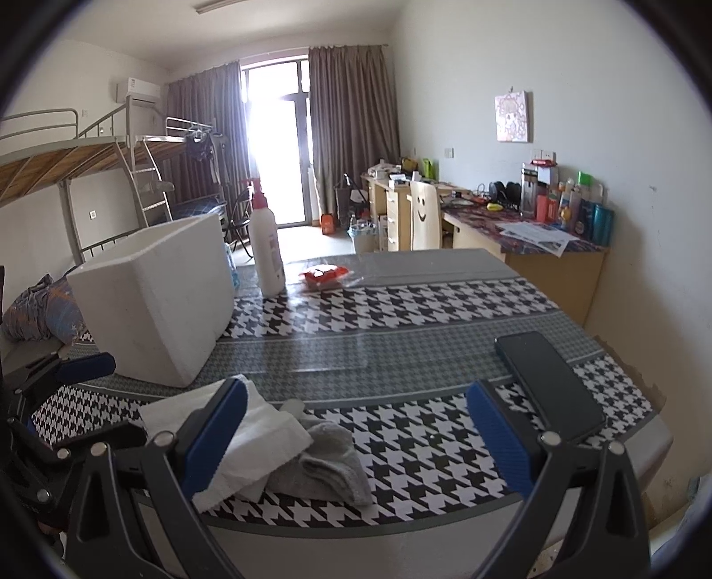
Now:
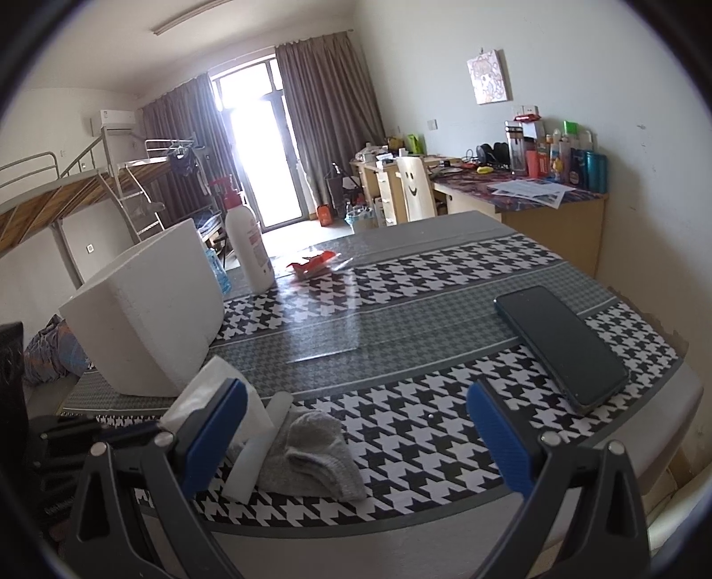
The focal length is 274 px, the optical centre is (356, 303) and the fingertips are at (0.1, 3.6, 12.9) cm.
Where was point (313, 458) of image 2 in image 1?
[327, 465]
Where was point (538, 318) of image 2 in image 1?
[532, 361]
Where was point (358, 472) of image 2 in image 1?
[367, 481]
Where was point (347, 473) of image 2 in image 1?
[358, 480]
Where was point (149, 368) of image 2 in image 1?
[158, 357]
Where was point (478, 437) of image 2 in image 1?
[472, 459]
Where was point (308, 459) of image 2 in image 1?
[321, 465]
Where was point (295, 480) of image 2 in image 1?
[305, 484]
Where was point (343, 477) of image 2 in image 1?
[355, 484]
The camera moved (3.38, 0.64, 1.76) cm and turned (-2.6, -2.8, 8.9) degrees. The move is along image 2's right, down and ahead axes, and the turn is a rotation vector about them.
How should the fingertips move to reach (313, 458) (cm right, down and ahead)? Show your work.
In image 1: (327, 465)
Lens distortion: too large to triangulate
Depth ≈ 15.8 cm
Right of the camera ≈ -2.8 cm
Down from the camera ≈ 10.2 cm
From the fingertips = (right, down, depth) − fingertips = (-2.8, 10.2, 15.8) − (0.1, 3.6, 12.9) = (-2.9, 6.6, 2.9) cm
Between the fingers? no
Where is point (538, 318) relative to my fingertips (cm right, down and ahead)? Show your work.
In image 1: (532, 361)
Lens distortion: too large to triangulate
Depth ≈ 22.6 cm
Right of the camera ≈ 17.9 cm
Down from the camera ≈ 1.5 cm
From the fingertips = (right, down, depth) − fingertips = (17.9, 1.5, 22.6) − (0.1, 3.6, 12.9) = (17.8, -2.1, 9.7) cm
Between the fingers? no
